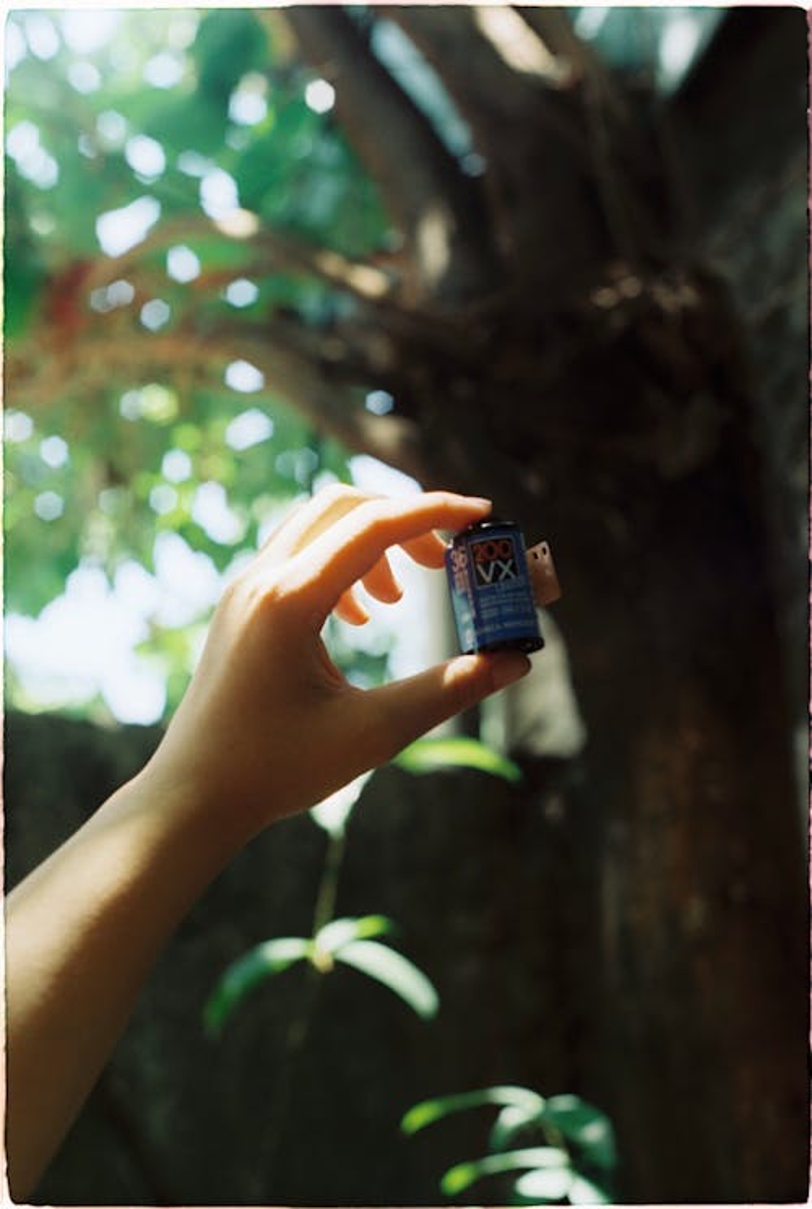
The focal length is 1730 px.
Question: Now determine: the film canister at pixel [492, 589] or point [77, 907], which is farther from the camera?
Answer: the film canister at pixel [492, 589]

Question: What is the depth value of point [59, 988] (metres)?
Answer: around 0.50 m

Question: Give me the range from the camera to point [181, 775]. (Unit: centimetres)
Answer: around 55 cm

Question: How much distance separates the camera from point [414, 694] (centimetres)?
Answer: around 58 cm

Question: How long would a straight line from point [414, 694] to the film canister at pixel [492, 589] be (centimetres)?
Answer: around 6 cm

